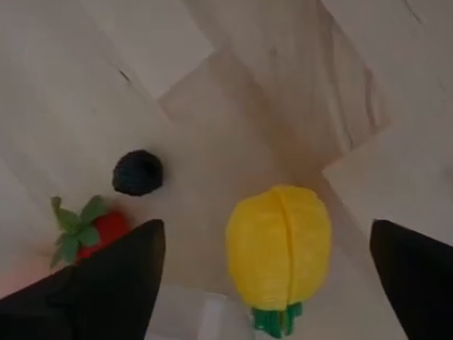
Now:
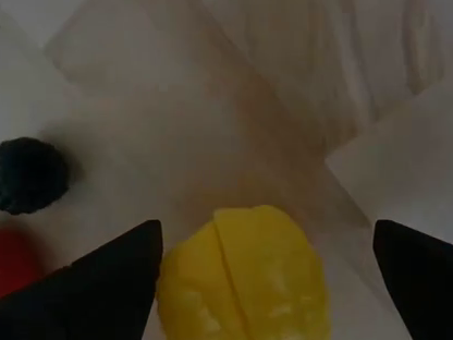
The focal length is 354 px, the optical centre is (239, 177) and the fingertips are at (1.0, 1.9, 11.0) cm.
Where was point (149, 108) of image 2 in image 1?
[216, 136]
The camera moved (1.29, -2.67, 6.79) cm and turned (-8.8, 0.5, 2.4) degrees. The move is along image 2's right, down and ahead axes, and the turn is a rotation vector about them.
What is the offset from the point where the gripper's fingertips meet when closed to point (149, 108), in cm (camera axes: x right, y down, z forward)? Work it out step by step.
Same point in image 1: (216, 136)
Lens distortion: small
With the camera's turn undone = (216, 136) rotated by (8.8, -0.5, -2.4) degrees = (209, 81)
Parallax in x = 209 − 149 = 60 px
Pixels from centre = 209 − 239 = -30 px
Depth = (focal length × move right − pixels from centre × move ahead) ÷ parallax = (354 × 1.29 − (-30) × 6.79) ÷ 60 = (456.66 − (-203.7)) ÷ 60 = 660.36 ÷ 60 = 11.0 cm
Right of the camera = (x − centre x) × depth ÷ focal length = (149 − 239) × 11.0 ÷ 354 = -2.8 cm
Down from the camera = (y − centre y) × depth ÷ focal length = (108 − 177) × 11.0 ÷ 354 = -2.1 cm
From the fingertips = (right, down, depth) − fingertips = (-2.8, -2.1, 11.0) − (1.0, 1.9, 11.0) = (-3.8, -4.0, 0.0) cm
Between the fingers? no
